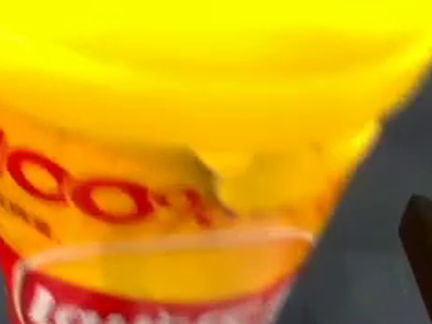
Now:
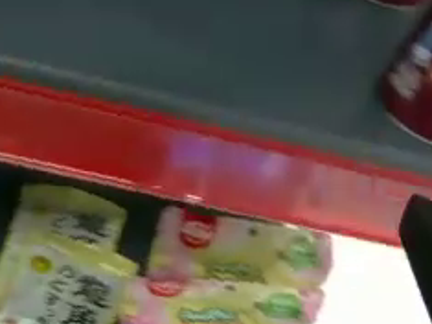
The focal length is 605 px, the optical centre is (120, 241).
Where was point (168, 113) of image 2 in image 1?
out of view
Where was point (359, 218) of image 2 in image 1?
out of view
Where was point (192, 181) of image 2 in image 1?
out of view
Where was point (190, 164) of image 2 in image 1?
out of view
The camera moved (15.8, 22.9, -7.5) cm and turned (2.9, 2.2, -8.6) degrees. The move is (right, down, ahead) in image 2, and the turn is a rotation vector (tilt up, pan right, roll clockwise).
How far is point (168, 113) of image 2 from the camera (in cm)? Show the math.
Match in image 1: out of view, so can't triangulate
Depth ≈ 28.2 cm
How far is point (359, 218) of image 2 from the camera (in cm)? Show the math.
Match in image 1: out of view, so can't triangulate
Depth ≈ 29.9 cm
